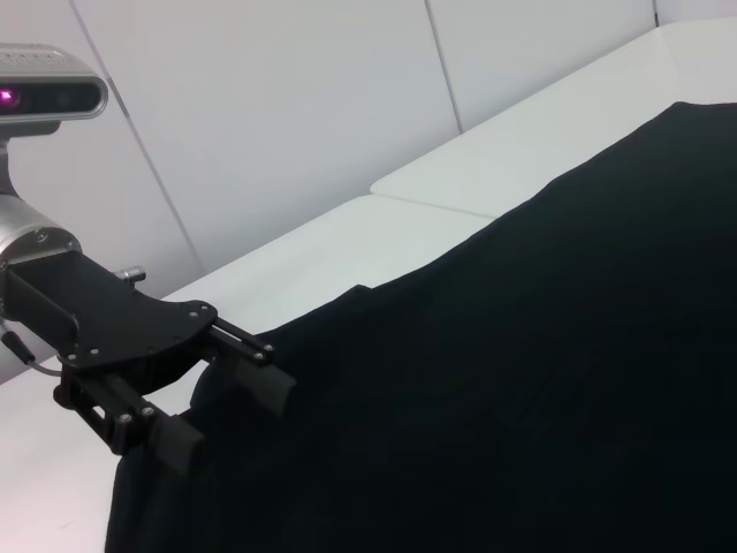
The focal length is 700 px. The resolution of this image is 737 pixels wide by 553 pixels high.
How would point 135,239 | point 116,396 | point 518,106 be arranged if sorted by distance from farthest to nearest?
point 518,106, point 135,239, point 116,396

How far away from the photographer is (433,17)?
91.2cm

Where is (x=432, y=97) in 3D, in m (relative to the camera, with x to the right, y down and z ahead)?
(0.076, -0.244, 0.942)

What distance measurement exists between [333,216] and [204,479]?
1.477 feet

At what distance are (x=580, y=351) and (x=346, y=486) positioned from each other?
0.537ft

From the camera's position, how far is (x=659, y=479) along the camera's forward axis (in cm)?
32.6

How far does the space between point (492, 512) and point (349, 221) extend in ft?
1.624

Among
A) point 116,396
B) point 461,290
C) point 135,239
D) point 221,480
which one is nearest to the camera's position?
point 116,396

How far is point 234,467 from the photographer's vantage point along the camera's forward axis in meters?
0.440

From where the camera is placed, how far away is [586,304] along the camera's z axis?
473 mm

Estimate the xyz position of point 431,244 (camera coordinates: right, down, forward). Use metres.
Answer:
(0.053, -0.032, 0.663)

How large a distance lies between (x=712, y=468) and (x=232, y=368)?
0.248 meters

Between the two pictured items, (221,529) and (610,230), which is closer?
(221,529)

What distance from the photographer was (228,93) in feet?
2.610

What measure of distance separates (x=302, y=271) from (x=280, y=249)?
0.089m

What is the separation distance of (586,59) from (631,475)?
867 mm

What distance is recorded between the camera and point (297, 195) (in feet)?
2.857

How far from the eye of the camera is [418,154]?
953mm

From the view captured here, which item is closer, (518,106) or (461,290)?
(461,290)

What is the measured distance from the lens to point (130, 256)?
782 mm

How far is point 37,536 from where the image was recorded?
0.450 meters

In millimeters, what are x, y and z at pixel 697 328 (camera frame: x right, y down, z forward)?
(188, 30, 412)

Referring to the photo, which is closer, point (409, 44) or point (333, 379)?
point (333, 379)
